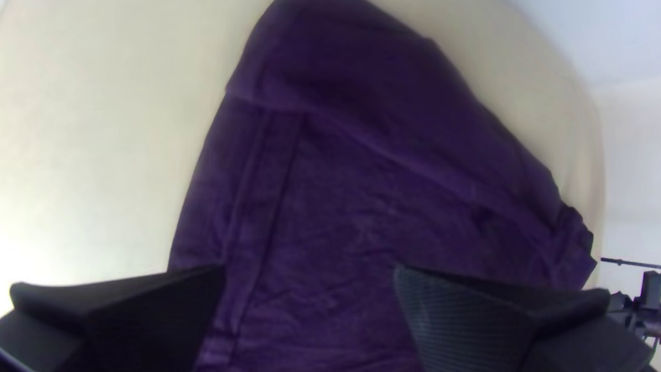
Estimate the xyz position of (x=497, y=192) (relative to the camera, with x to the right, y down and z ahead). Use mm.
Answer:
(169, 5, 257)

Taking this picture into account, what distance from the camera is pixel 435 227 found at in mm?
230

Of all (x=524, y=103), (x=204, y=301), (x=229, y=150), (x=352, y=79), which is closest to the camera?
(x=204, y=301)

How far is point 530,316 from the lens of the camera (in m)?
0.043

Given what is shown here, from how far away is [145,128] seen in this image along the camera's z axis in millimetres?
151

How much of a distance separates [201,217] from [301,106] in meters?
0.094

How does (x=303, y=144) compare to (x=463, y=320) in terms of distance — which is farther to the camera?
(x=303, y=144)

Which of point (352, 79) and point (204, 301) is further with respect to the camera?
point (352, 79)

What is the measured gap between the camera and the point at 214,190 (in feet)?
0.541

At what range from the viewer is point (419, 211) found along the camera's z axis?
0.222 metres

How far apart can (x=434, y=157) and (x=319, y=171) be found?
0.097 meters

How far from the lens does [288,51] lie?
0.584 ft

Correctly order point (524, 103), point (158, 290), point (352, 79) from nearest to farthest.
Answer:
point (158, 290)
point (352, 79)
point (524, 103)

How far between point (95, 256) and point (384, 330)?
0.713 ft

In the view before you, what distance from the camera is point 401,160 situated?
21.1 centimetres

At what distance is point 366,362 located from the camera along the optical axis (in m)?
0.202

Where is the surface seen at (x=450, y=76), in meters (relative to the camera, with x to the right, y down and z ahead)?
(0.108, -0.097, 0.230)

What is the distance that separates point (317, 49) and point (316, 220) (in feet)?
0.386

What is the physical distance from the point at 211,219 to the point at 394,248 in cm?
13.3

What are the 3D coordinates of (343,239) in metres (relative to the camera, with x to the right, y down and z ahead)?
(0.009, 0.037, 0.195)

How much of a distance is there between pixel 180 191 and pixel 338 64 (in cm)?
13.5

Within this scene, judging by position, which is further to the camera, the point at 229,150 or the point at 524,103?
the point at 524,103

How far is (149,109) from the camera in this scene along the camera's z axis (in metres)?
0.152
